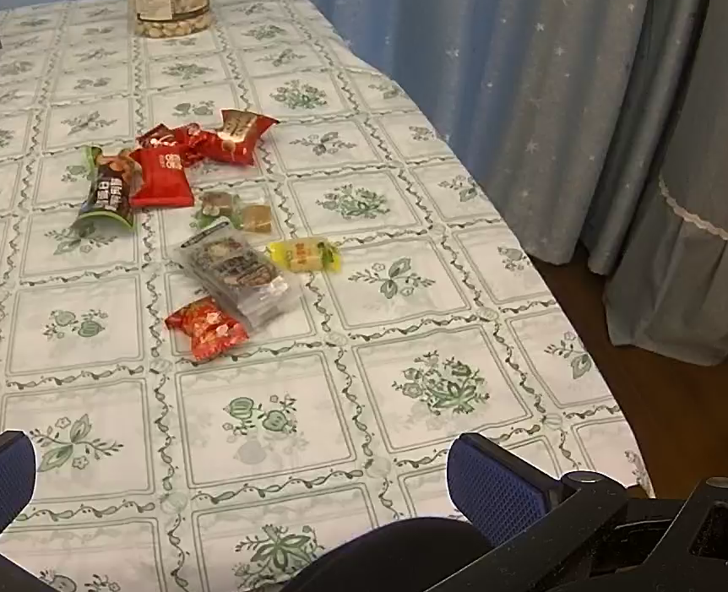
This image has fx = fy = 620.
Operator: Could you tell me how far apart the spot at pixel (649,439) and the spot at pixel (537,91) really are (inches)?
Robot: 31.9 in
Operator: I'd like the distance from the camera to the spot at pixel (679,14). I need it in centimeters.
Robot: 113.2 cm
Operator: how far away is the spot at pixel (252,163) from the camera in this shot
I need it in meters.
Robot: 0.497 m
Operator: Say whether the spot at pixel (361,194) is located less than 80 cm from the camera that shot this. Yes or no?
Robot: yes
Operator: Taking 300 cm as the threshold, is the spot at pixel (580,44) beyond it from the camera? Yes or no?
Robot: no
